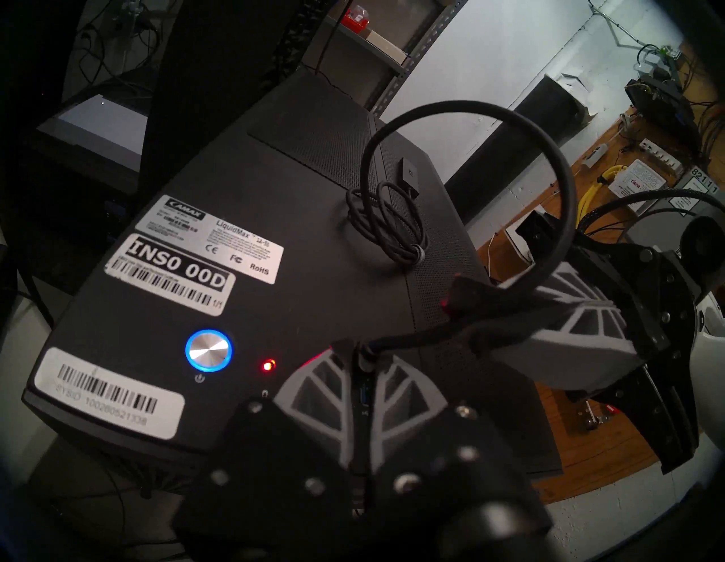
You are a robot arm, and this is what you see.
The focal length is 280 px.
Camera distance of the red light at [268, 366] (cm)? Roughly 11.3 centimetres from the viewpoint.
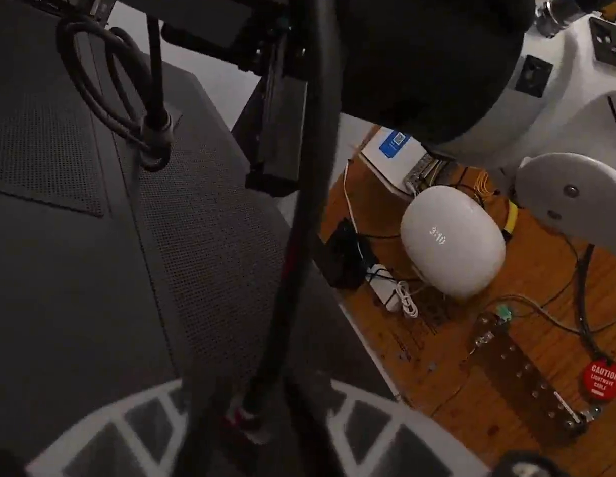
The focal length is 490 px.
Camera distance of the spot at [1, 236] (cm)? Roughly 22.8 centimetres from the viewpoint.
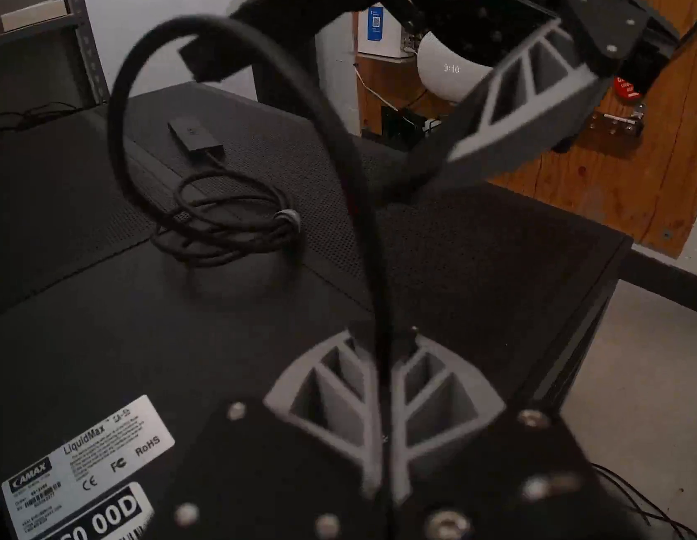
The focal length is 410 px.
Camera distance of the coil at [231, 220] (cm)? Roughly 27.5 centimetres from the viewpoint.
